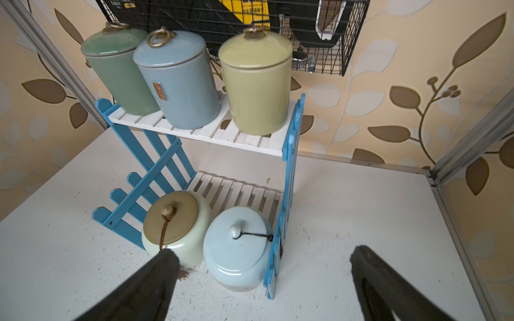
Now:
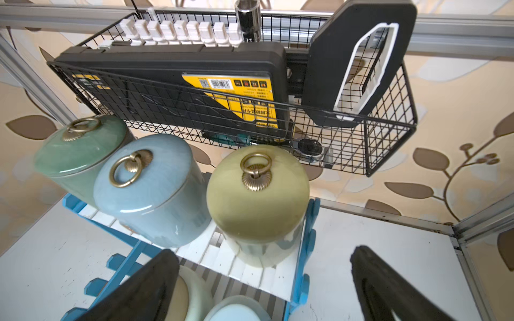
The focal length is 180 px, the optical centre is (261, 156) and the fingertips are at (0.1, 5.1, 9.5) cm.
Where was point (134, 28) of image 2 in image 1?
out of view
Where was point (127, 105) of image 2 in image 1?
[147, 23]
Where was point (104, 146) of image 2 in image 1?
[135, 39]
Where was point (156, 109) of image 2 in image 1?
[173, 23]
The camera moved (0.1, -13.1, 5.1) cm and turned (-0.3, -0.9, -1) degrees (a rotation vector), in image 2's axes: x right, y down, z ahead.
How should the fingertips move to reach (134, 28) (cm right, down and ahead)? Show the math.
Same point in image 1: out of view, so can't triangulate
Estimated depth ≈ 18.5 cm
Right of the camera ≈ -13.1 cm
Down from the camera ≈ -12.3 cm
From the fingertips = (right, down, depth) - fingertips = (-13.1, -12.3, 18.5) - (0.1, 5.1, 9.5) = (-13.2, -17.4, 9.0) cm
Would the fingertips close on that exact spot? no
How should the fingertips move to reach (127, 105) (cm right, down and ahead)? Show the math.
Same point in image 1: (147, 23)
Lens distortion: small, but non-square pixels can throw off triangulation
Estimated depth ≈ 21.7 cm
Right of the camera ≈ -16.2 cm
Down from the camera ≈ -5.8 cm
From the fingertips = (right, down, depth) - fingertips = (-16.2, -5.8, 21.7) - (0.1, 5.1, 9.5) = (-16.3, -10.9, 12.2) cm
Would the fingertips close on that exact spot? no
